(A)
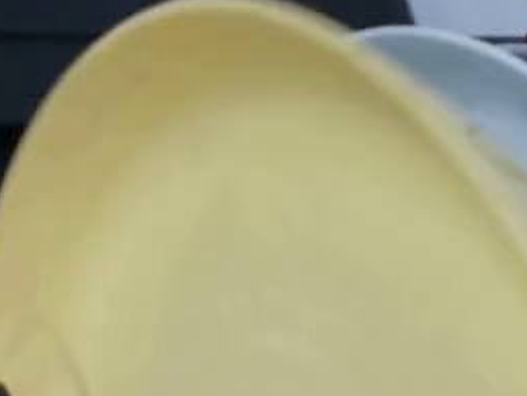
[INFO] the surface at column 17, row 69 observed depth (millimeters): 363
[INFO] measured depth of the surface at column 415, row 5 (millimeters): 451
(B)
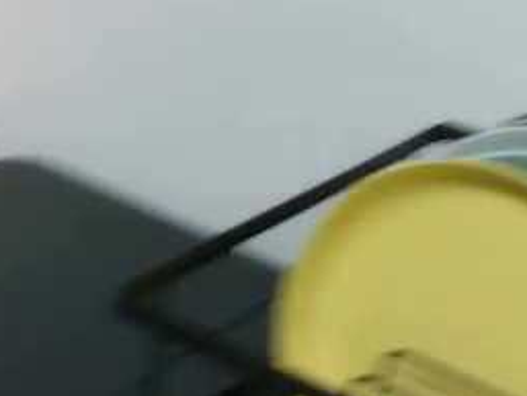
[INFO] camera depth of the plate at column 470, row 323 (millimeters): 548
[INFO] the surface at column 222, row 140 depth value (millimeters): 824
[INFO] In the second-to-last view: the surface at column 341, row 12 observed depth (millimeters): 430
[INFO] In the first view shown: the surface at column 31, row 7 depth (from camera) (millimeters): 386
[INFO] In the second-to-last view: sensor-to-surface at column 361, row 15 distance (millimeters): 434
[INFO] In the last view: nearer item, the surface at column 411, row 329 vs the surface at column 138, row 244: surface at column 411, row 329
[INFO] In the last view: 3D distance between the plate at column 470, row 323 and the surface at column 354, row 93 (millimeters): 245
